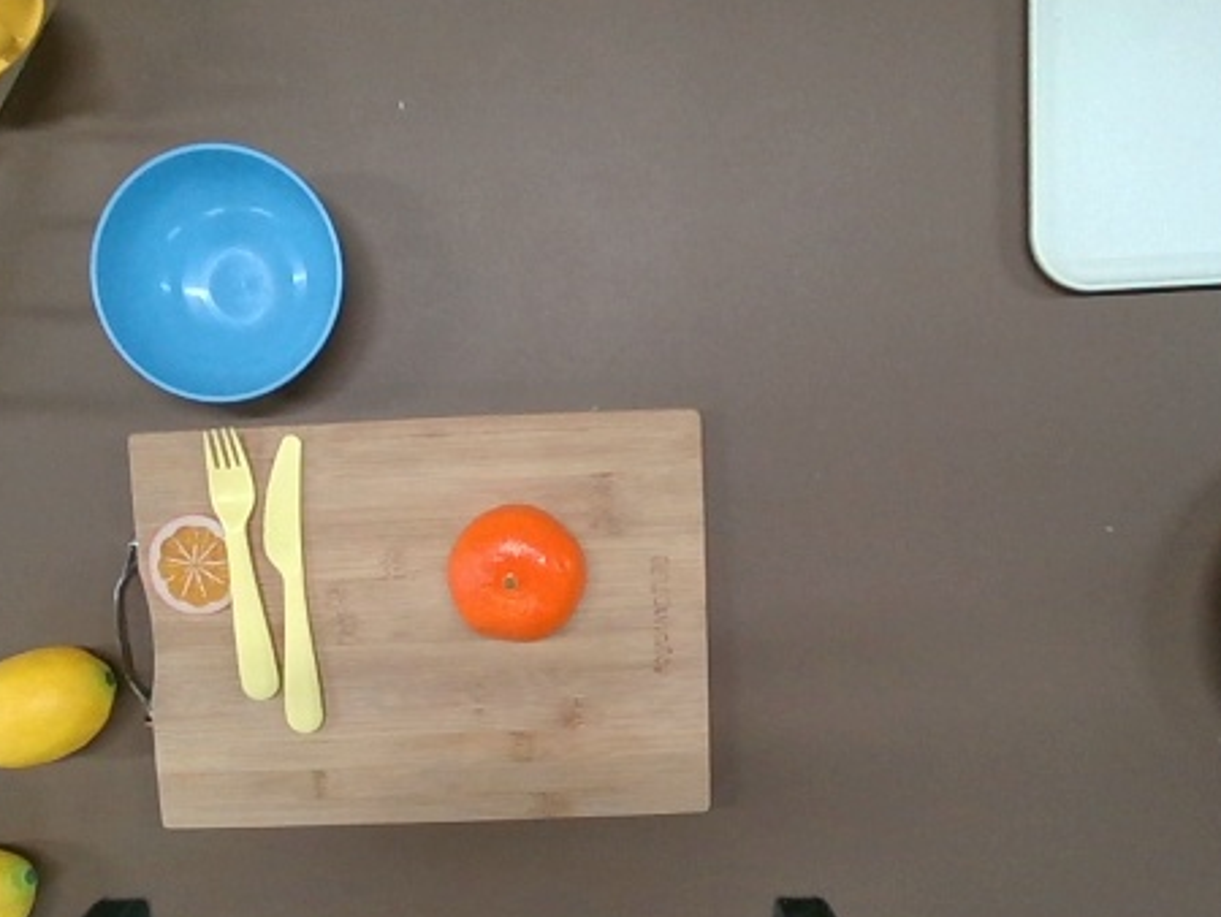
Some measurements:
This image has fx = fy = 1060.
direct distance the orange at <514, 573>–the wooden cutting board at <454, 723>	11.6 cm
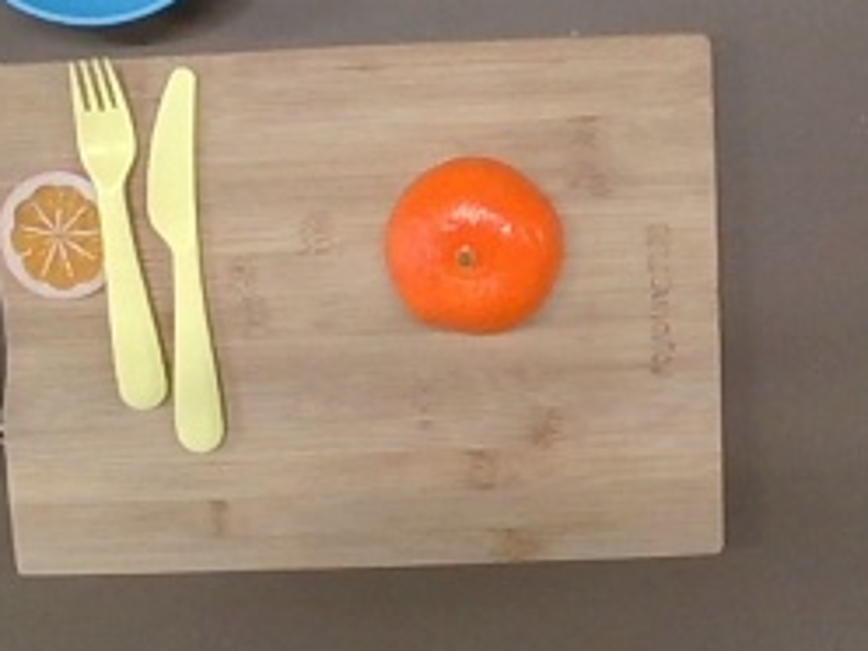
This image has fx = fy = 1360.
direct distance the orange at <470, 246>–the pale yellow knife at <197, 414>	16.0 cm
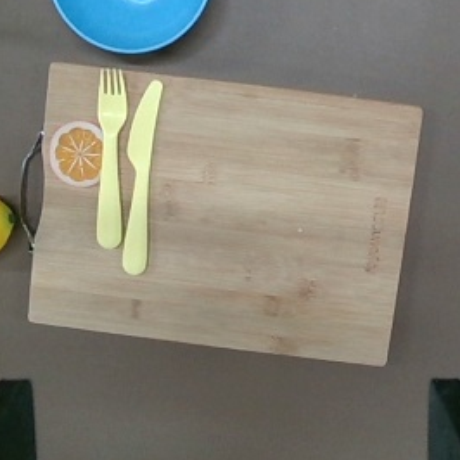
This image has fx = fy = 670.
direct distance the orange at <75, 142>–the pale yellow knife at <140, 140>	5.9 cm
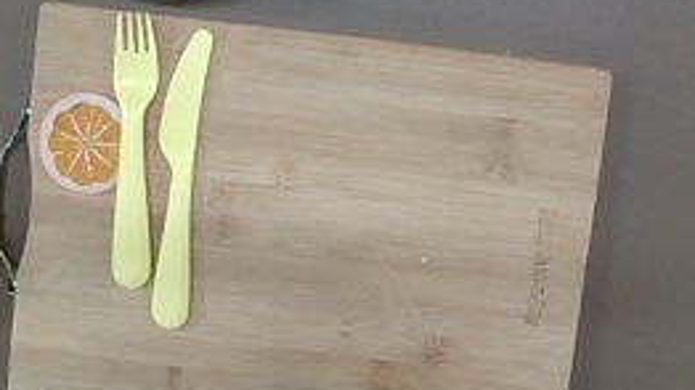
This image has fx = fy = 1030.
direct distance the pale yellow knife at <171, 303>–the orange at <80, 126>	11.5 cm
